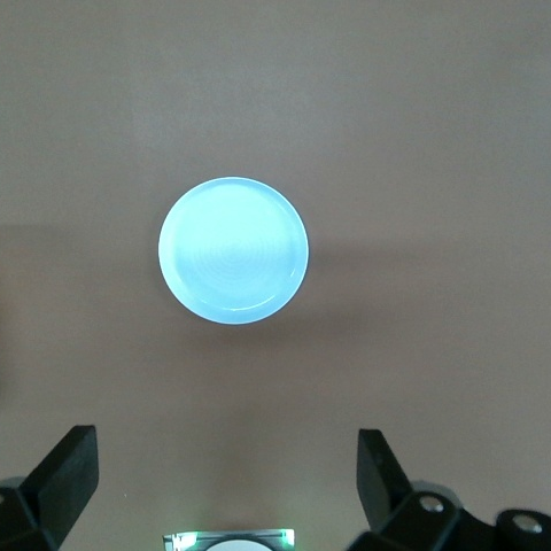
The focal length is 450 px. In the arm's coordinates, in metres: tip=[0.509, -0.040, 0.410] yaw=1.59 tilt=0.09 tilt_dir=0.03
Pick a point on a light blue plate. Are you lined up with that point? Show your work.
Light blue plate: at (233, 247)
Spot straight below the gripper: (248, 257)
Gap right in the image ≈ -0.019 m
Gap up in the image ≈ 0.013 m
Image right, in the arm's axes = (cos(yaw), sin(yaw)) = (cos(1.59), sin(1.59)) = (-0.019, 1.000)
Image up, in the arm's axes = (-sin(yaw), cos(yaw)) = (-1.000, -0.019)
Move = gap right * image right + gap up * image up = -0.019 * (-0.019, 1.000) + 0.013 * (-1.000, -0.019) = (-0.013, -0.019) m
Goal = tip + move = (0.509, -0.040) + (-0.013, -0.019) = (0.496, -0.059) m
Length of the move = sqrt((-0.013)^2 + (-0.019)^2) = 0.023 m
Lined up (within 0.02 m)? 0.023 >= 0.02, so no
